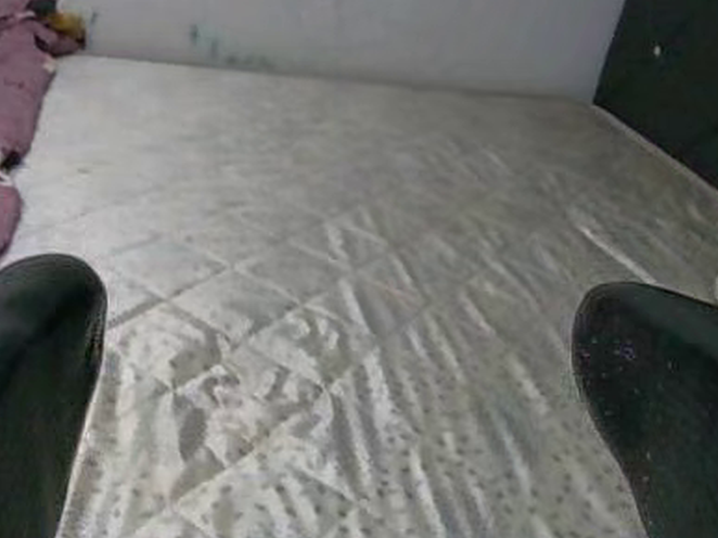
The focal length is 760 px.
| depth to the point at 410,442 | 0.640 m |
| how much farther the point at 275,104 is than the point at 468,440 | 0.635 m |
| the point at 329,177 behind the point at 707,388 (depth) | 0.995 m |
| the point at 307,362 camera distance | 0.705 m |
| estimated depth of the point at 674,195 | 1.259 m |
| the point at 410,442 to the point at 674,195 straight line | 0.818 m |
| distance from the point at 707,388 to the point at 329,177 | 1.008 m |
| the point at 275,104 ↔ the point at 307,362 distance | 0.700 m |
